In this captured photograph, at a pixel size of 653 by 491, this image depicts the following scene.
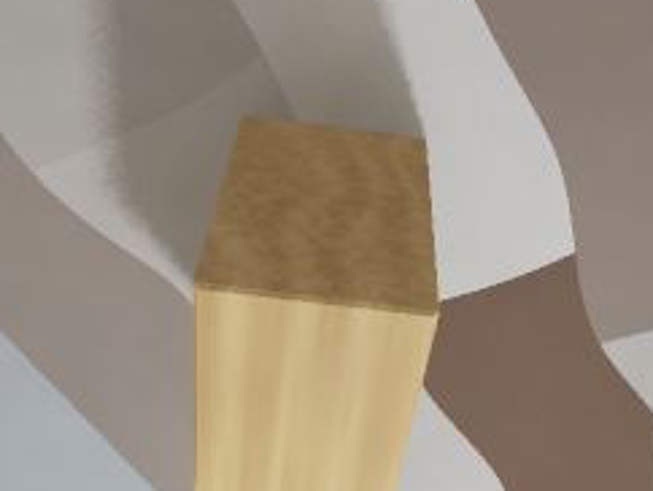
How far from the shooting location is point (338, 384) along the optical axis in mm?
174

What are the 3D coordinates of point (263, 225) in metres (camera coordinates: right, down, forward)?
(-0.013, -0.004, 0.181)

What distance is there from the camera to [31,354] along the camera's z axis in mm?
274

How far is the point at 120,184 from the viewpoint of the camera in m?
0.237

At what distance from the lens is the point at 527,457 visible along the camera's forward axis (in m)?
0.289

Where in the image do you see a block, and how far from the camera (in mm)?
[311, 327], 166 mm

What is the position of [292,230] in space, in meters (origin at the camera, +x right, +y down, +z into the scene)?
(-0.007, -0.003, 0.181)

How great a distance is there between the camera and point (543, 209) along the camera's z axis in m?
0.234

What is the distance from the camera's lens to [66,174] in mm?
236

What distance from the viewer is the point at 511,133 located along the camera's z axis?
0.728ft

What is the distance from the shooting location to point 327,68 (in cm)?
21.5

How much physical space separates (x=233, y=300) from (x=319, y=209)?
0.117ft
